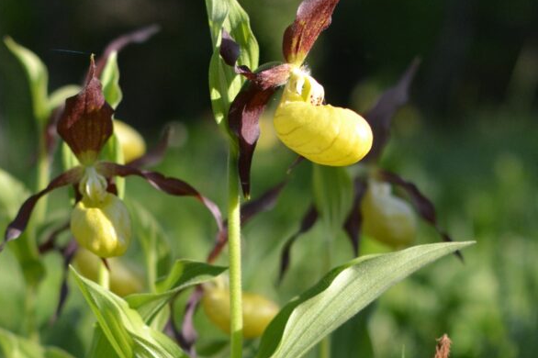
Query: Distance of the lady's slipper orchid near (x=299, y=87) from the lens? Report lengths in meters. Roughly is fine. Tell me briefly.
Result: 0.36 m.
